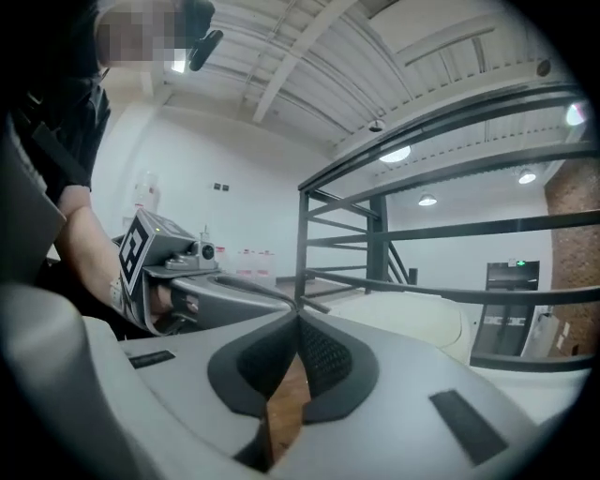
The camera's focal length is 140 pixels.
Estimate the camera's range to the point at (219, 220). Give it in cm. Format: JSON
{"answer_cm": 198.8}
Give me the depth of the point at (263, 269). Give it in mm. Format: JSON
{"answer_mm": 2120}
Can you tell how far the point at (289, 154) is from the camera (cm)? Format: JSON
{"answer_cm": 273.2}
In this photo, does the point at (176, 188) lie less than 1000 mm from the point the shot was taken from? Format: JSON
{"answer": false}
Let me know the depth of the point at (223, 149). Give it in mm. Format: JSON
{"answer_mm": 2065}
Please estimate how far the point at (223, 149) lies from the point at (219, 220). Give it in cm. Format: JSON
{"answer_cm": 128.3}
